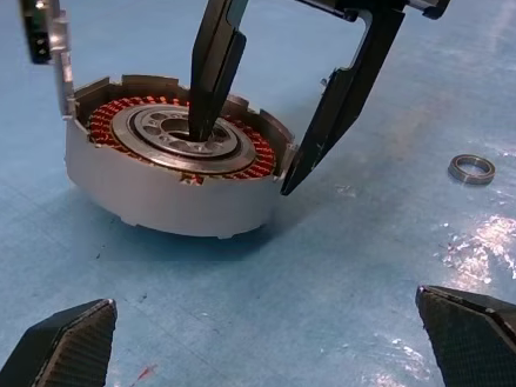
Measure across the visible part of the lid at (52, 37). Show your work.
Physical size ≈ 1.2 cm
Opposite edges: (27, 41), (67, 36)
Size in pixels = √((67 − 27)² + (41 − 36)²) = 40 px
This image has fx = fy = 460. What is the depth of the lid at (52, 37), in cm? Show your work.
Distance = focal length × physical size ÷ size in pixels = 460 × 1.2 ÷ 40 = 13.8 cm
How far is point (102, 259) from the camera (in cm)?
20.6
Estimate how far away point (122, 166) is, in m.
0.177
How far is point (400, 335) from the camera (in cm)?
18.5
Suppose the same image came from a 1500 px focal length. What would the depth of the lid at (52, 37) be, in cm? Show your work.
Distance = focal length × physical size ÷ size in pixels = 1500 × 1.2 ÷ 40 = 45.0 cm
